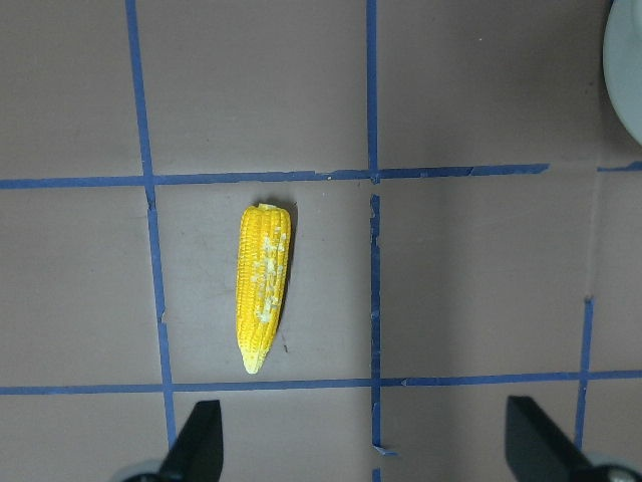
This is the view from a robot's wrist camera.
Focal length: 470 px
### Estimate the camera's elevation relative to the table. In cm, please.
49.9

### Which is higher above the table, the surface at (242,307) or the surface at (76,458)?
surface at (242,307)

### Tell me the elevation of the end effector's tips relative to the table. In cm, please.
35.3

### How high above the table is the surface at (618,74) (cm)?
2.0

